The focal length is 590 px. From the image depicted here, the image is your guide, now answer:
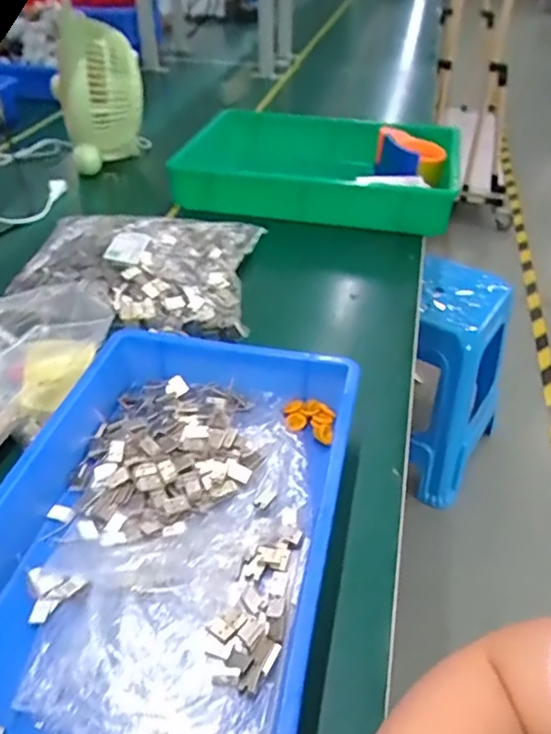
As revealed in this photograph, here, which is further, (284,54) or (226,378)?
(284,54)

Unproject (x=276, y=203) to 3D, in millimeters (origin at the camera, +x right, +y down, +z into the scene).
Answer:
(1, -253, 906)

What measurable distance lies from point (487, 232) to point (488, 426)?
139.5 cm

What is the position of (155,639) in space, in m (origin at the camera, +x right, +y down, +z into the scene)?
(-0.082, 0.188, 0.402)

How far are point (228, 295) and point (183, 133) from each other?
1.31 m

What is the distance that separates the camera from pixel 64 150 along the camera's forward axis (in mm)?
1137

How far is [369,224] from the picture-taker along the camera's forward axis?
0.90 metres

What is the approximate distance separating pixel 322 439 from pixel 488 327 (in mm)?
910

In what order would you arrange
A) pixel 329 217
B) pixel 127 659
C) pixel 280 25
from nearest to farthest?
pixel 127 659 < pixel 329 217 < pixel 280 25

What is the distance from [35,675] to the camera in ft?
1.23

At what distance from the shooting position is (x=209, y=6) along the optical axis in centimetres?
180.6

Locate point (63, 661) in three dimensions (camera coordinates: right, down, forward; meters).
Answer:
(-0.137, 0.190, 0.379)

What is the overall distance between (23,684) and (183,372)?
305mm

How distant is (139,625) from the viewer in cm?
40.8

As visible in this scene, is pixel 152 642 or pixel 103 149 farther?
pixel 103 149

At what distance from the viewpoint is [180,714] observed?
14.22 inches

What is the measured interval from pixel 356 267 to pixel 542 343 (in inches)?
52.94

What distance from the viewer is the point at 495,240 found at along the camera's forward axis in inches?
104.93

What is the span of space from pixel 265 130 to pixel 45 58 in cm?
53.2

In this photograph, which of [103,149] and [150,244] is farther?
[103,149]

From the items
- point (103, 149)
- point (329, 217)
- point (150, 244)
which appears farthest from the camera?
point (103, 149)

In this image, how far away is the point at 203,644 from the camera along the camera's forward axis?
398 millimetres

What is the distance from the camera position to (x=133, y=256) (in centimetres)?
68.4
